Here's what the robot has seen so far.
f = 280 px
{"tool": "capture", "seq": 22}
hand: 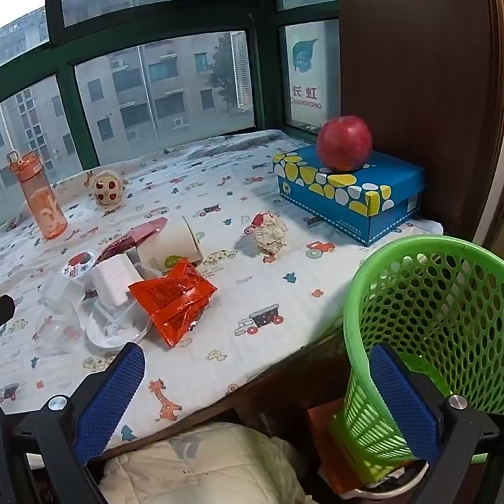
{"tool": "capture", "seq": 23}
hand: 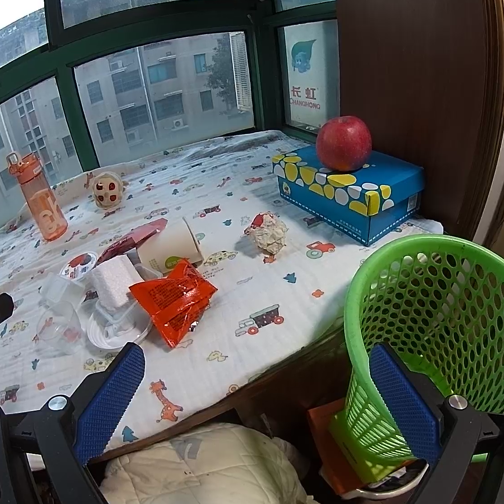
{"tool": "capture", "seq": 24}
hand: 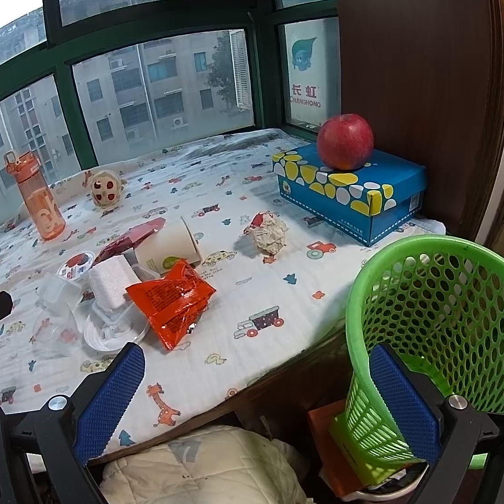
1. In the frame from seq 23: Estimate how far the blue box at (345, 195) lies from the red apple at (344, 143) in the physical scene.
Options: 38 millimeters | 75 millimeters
75 millimeters
